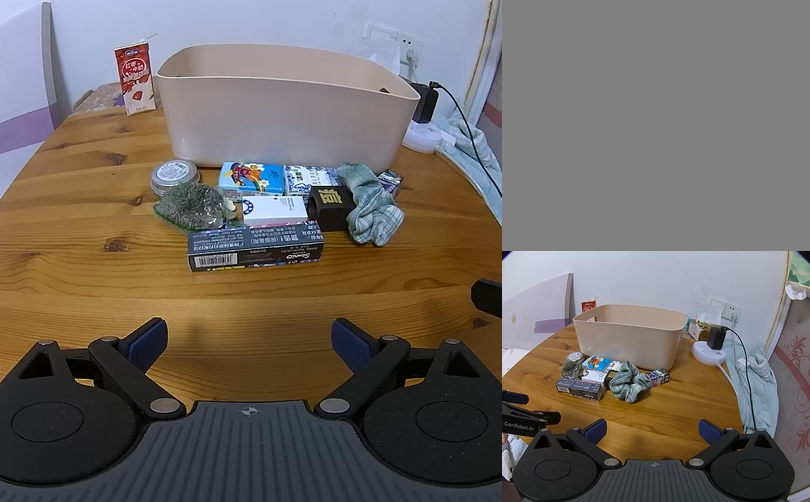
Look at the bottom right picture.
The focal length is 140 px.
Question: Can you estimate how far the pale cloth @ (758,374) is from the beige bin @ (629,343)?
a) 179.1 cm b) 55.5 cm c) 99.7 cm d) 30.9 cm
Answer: b)

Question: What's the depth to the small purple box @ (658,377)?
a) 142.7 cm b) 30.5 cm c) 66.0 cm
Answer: b)

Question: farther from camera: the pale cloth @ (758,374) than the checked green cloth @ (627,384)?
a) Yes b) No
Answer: a)

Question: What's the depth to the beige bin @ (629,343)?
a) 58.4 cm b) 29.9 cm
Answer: b)

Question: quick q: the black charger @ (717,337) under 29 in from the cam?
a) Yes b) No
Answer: a)

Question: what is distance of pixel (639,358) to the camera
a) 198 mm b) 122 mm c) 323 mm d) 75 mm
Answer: c)

